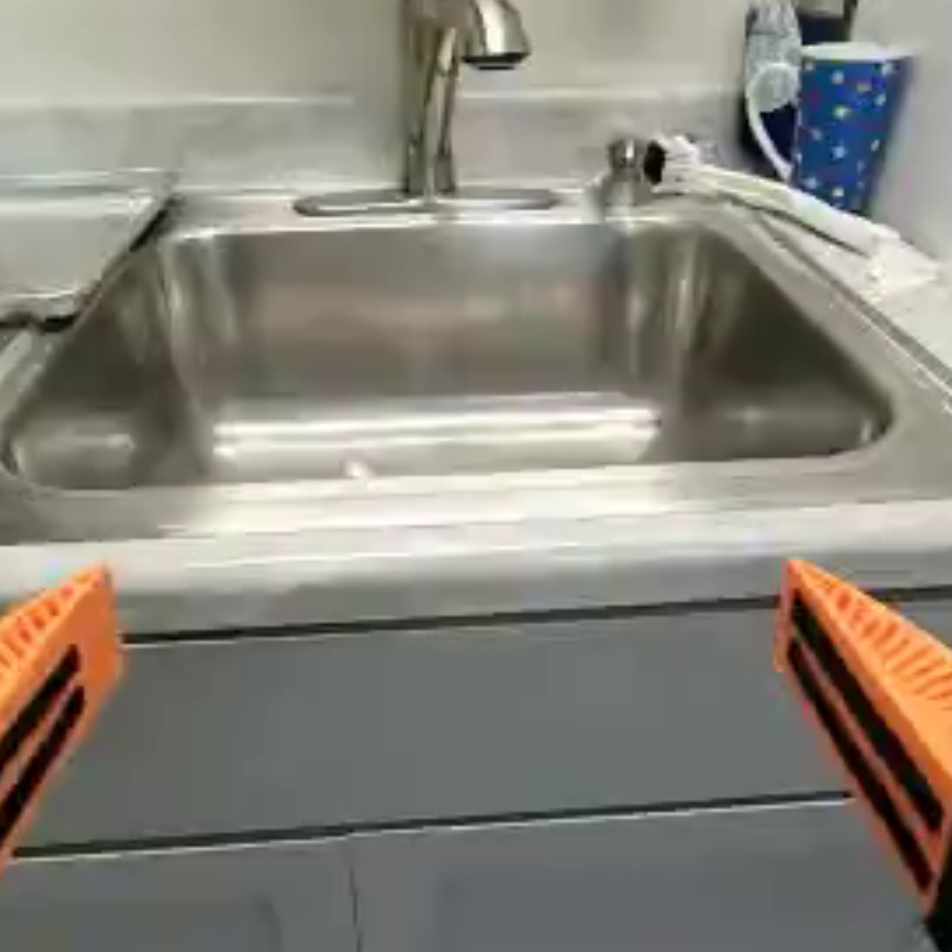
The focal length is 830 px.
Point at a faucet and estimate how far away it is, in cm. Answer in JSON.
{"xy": [460, 29], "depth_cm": 58.5}
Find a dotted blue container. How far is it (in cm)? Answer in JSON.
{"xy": [848, 82], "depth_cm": 72.2}
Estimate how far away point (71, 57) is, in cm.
84.4
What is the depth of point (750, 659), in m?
0.432
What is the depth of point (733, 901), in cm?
52.7
